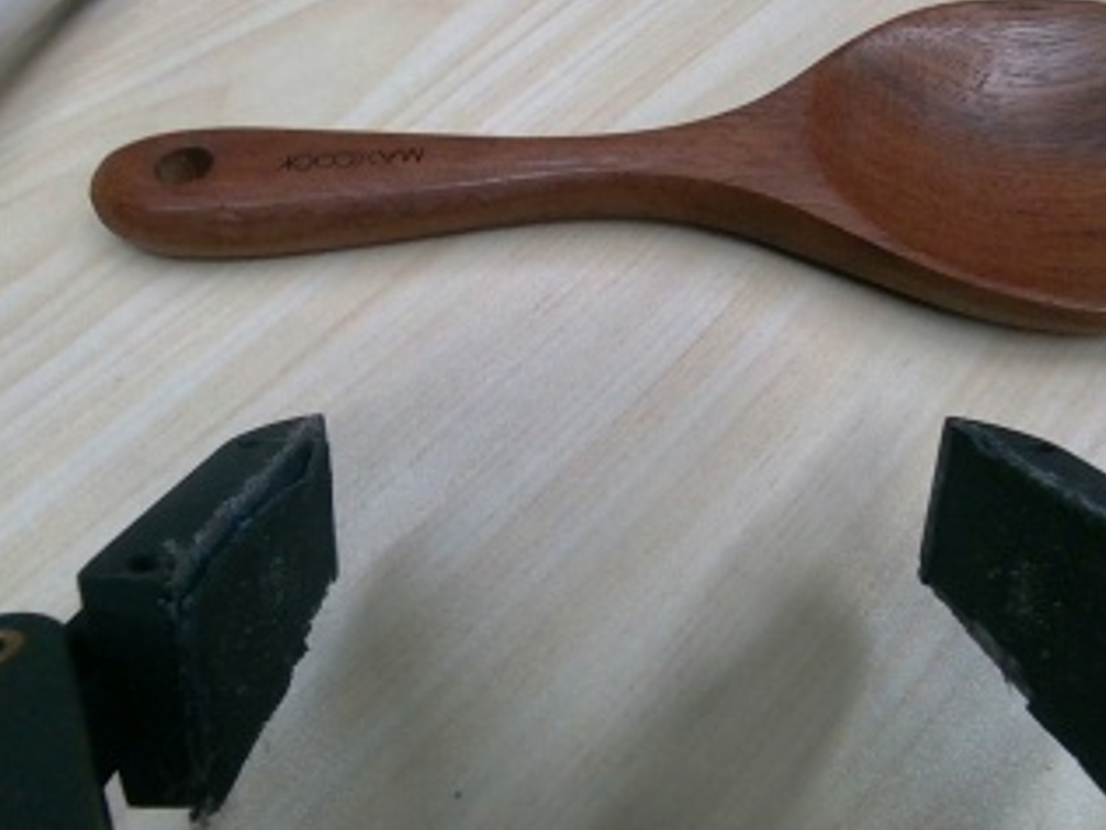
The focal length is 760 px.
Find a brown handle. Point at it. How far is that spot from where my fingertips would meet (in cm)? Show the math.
Where the fingertips would meet: at (628, 460), depth ≈ 11.4 cm
Brown handle: at (204, 190), depth ≈ 13.1 cm
Ahead = object depth − fingertip depth = 13.1 − 11.4 = 1.7 cm
Right of the fingertips ≈ -7.2 cm
Down from the fingertips ≈ -4.6 cm
Total distance = √(ahead² + right² + down²) = √(1.7² + (-7.2)² + (-4.6)²) = 8.7 cm
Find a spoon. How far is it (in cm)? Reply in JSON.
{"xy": [1030, 159], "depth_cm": 14.7}
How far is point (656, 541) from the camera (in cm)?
11.9
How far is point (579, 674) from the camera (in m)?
0.11
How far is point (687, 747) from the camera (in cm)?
10.7
